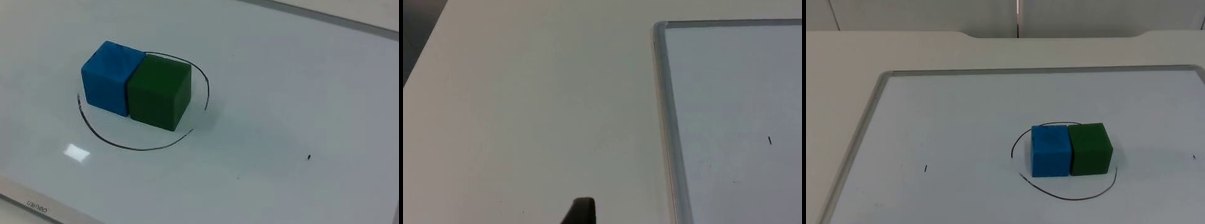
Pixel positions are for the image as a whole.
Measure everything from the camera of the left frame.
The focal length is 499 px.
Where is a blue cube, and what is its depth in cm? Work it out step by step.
Location: (111, 76)
Edges: (100, 108), (118, 44)
Span in the image = √((118 − 100)² + (108 − 44)²) = 66 px
True span ≈ 6.7 cm
Distance = focal length × true span ÷ span in the image = 499 × 6.7 ÷ 66 = 50.7 cm
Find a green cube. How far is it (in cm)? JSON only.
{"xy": [161, 92], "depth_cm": 46.5}
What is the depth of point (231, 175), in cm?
46.0
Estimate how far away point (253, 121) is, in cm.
50.1
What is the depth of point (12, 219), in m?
0.446
